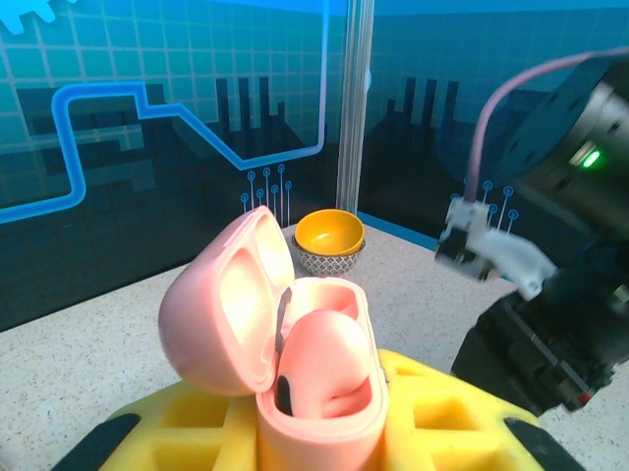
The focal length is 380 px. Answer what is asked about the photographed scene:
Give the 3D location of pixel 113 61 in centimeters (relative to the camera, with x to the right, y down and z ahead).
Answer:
(-26.2, -22.6, 49.3)

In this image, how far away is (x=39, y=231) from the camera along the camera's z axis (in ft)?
1.61

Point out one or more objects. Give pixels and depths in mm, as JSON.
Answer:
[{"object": "salmon-pink charging case", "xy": [324, 397], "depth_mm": 58}]

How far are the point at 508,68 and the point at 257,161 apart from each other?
45.0 cm

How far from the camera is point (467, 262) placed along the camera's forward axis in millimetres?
257

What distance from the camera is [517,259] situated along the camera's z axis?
0.781 ft

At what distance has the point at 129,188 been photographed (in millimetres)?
558

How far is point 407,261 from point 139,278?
0.46m

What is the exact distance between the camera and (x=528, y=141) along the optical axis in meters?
0.18

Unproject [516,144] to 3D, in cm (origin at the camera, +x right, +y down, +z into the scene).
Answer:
(10.5, -4.7, 19.8)

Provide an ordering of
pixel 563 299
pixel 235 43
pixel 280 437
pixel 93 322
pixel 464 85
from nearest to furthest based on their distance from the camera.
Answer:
1. pixel 280 437
2. pixel 563 299
3. pixel 93 322
4. pixel 235 43
5. pixel 464 85

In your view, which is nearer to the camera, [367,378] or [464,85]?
[367,378]

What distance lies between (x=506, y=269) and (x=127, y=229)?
0.53 m

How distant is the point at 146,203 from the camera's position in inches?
23.01

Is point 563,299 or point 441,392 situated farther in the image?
point 563,299

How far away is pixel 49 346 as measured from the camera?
0.47 metres

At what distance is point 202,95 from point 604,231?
0.56 m

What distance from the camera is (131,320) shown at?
0.52 meters
